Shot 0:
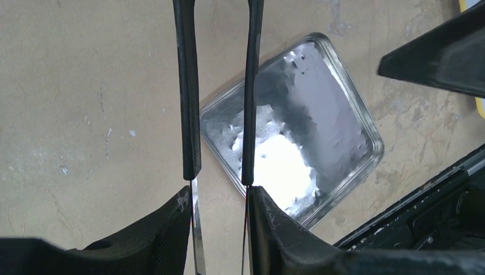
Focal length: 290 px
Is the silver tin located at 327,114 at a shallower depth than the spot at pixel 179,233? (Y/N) N
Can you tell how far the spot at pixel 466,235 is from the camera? Relative to the camera, the spot at pixel 466,235 sits at a depth of 40.7 centimeters.
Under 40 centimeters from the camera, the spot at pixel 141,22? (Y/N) Y
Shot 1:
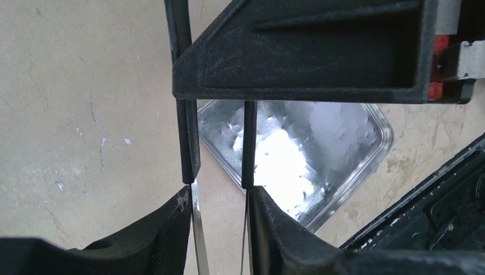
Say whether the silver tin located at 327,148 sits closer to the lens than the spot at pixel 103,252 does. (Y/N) N
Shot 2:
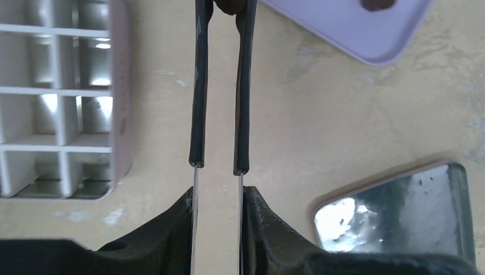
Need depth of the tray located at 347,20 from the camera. The tray located at 347,20 has a depth from the camera of 28.9 centimeters.
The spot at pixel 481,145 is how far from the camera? The distance between the lens and the spot at pixel 481,145 is 34.0 centimeters.
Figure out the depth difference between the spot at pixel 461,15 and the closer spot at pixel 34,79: The extra depth of the spot at pixel 461,15 over the spot at pixel 34,79 is 4.3 centimeters.
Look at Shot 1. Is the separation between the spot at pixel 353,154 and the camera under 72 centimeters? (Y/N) Y
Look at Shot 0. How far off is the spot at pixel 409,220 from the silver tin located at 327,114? The straight-line distance between the silver tin located at 327,114 and the spot at pixel 409,220 is 19.7 centimeters.
